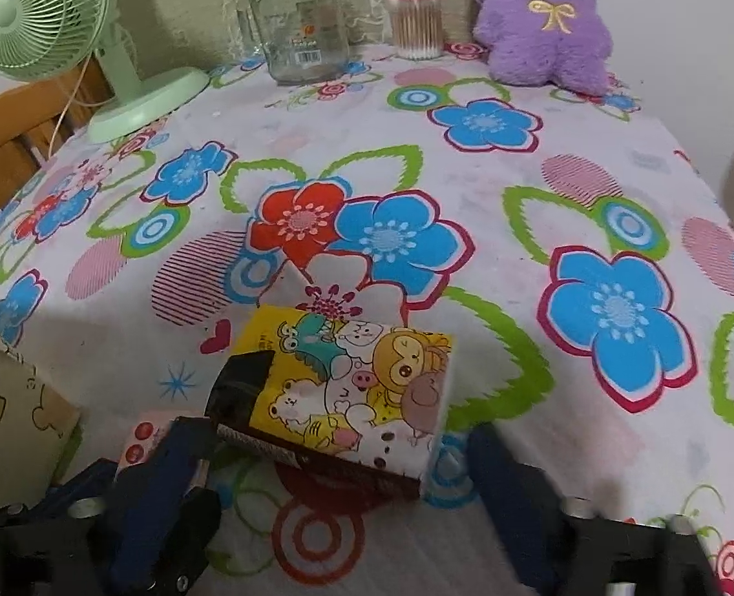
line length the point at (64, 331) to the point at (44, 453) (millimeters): 86
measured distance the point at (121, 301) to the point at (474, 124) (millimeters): 253
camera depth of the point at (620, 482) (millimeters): 106
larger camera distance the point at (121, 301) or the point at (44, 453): point at (121, 301)
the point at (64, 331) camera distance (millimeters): 179
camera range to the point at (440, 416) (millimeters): 109
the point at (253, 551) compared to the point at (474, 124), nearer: point at (253, 551)
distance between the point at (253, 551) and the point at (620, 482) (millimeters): 126
